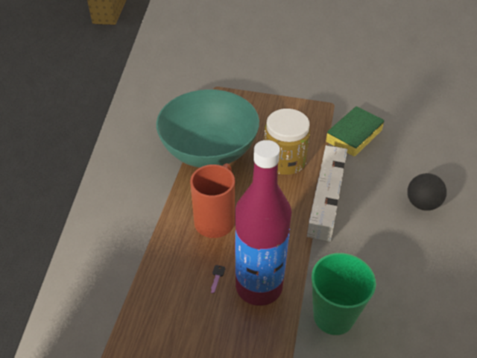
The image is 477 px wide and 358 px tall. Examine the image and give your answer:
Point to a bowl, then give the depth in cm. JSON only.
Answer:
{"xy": [207, 127], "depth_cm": 111.0}

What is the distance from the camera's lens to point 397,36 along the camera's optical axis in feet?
4.456

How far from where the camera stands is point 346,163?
3.461ft

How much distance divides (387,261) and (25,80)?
1.824 meters

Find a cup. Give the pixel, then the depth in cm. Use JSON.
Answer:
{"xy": [340, 289], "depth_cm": 82.9}

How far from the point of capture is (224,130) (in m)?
1.104

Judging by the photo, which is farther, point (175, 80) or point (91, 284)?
point (175, 80)

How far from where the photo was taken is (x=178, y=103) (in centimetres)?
108.1

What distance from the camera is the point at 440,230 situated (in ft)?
3.101

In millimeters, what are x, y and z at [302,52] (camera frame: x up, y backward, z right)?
(305, -1311, 154)

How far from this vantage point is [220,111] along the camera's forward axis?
110.7 cm

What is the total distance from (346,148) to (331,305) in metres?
0.415

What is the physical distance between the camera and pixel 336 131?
3.524 feet

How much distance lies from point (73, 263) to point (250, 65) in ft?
2.074

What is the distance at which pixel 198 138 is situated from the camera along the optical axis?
3.595 feet

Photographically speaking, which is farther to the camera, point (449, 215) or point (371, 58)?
point (371, 58)

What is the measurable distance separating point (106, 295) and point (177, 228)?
0.166 m

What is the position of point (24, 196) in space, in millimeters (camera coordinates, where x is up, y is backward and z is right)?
(-58, -1802, -711)

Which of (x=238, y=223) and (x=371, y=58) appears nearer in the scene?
(x=238, y=223)
